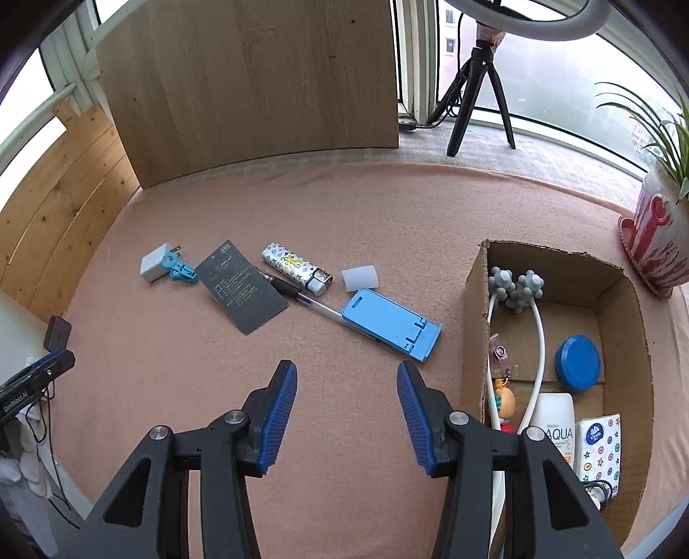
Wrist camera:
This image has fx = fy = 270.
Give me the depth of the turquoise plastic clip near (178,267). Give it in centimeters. It's 25.9 centimeters away.
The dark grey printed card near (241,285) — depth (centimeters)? The depth is 24.1 centimeters.
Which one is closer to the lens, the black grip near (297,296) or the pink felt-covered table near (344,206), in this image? The black grip sits closer.
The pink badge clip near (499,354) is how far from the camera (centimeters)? 17.9 centimeters, roughly.
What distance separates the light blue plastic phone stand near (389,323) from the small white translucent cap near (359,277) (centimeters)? About 4.9 centimeters apart.
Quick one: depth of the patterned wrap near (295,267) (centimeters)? It's roughly 24.6 centimeters from the lens.
